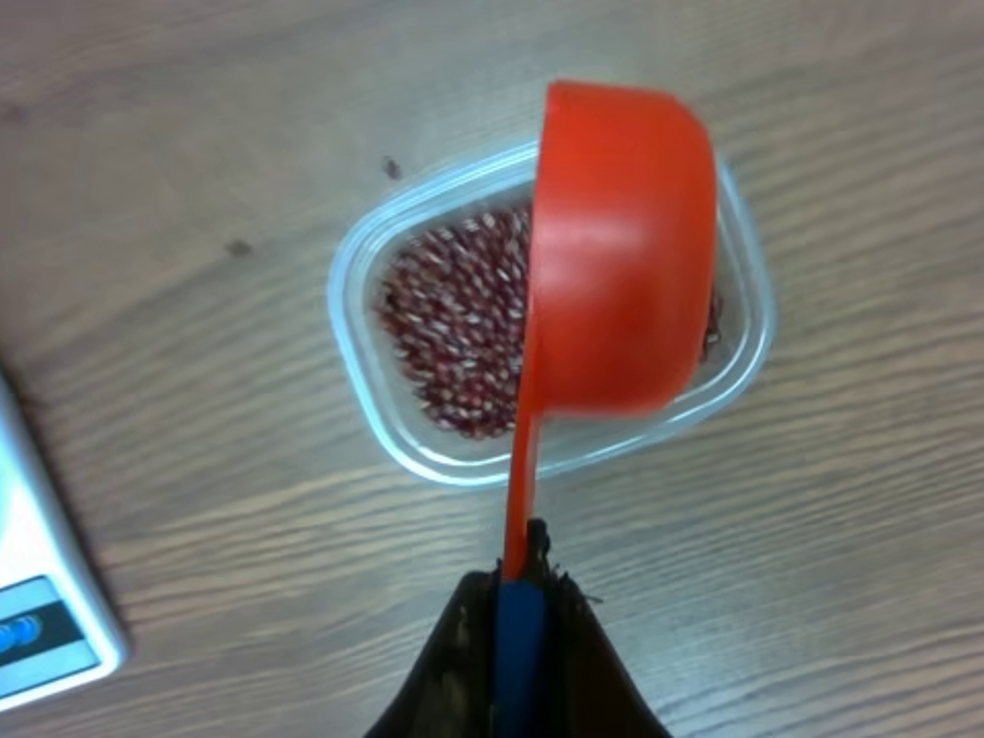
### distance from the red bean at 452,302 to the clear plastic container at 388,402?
5.0 cm

